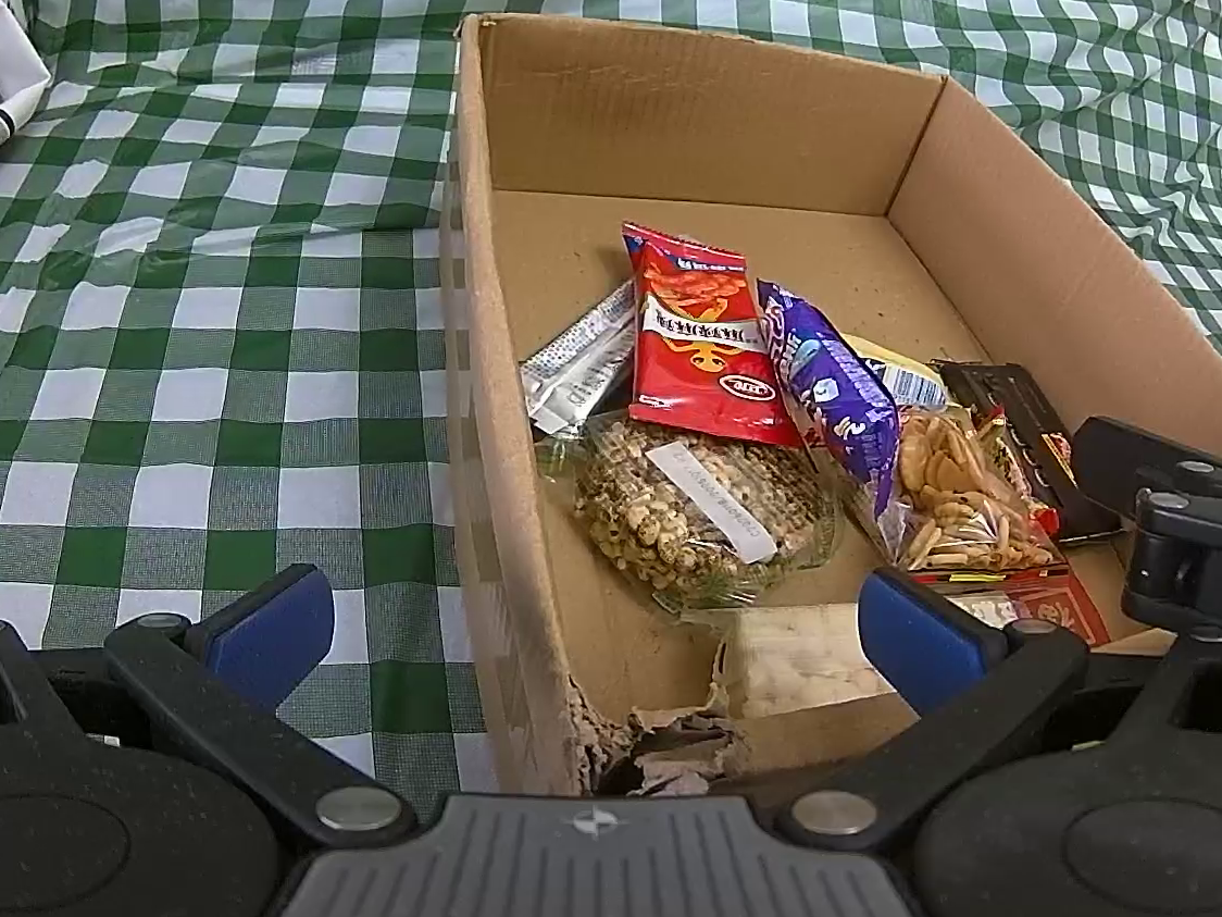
(1) In comparison with the purple snack bar, is the checked cloth near (147, 371) positioned left or right in the photo?
Solution: left
(2) Would the purple snack bar turn out narrow enough for fingers spreading to 0.5 inches?
Solution: no
(3) Taking the cardboard box near (872, 189) as the reference, is the purple snack bar closer or farther from the camera's point of view?
Solution: closer
